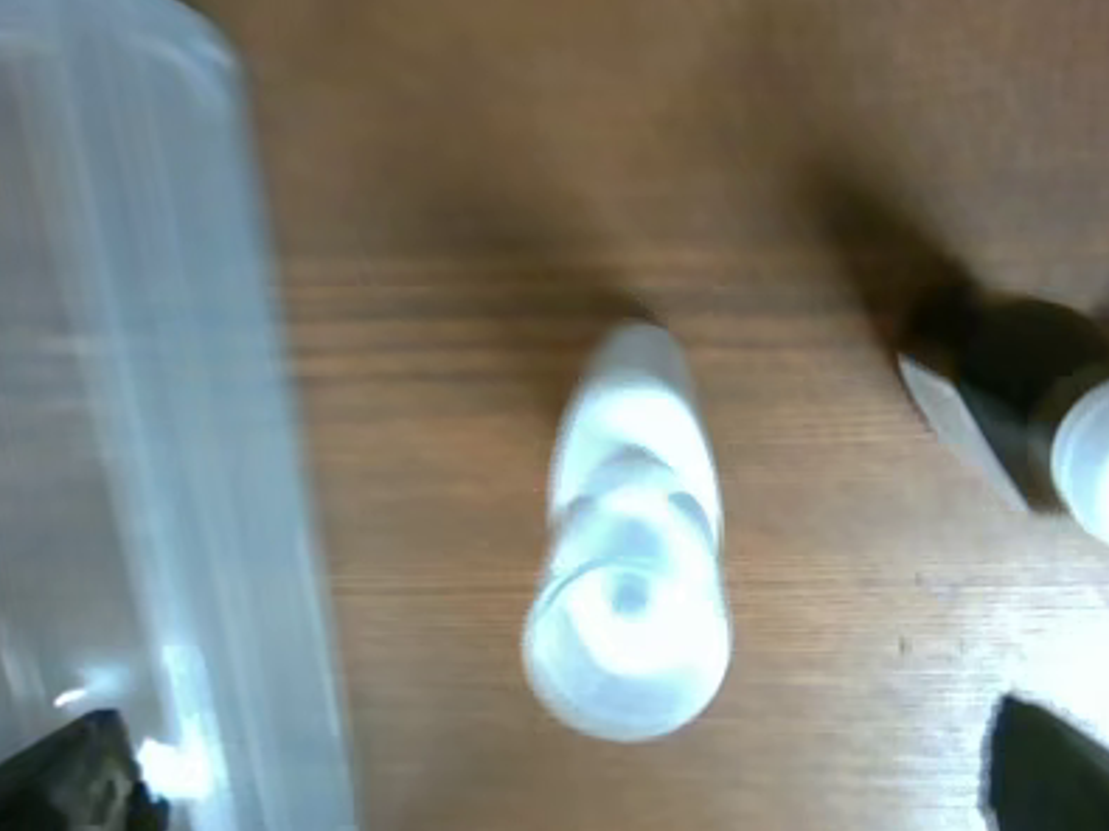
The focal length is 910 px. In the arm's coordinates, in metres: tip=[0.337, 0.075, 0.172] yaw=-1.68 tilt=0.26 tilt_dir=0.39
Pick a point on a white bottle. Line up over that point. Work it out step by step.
White bottle: at (630, 633)
Where the gripper would land: (560, 609)
Gap right in the picture ≈ 0.010 m
Gap up in the picture ≈ -0.003 m
Picture right, in the arm's axes = (cos(yaw), sin(yaw)) = (cos(-1.68), sin(-1.68)) = (-0.109, -0.994)
Picture up, in the arm's axes = (-sin(yaw), cos(yaw)) = (0.994, -0.109)
Move = gap right × picture right + gap up × picture up = 0.010 × (-0.109, -0.994) + (-0.003) × (0.994, -0.109) = (-0.004, -0.010) m
Goal = tip + move = (0.337, 0.075) + (-0.004, -0.010) = (0.333, 0.065) m
Distance to move = √((-0.004)² + (-0.010)²) = 0.011 m
Lined up already (within 0.02 m)? 0.011 < 0.02, so yes
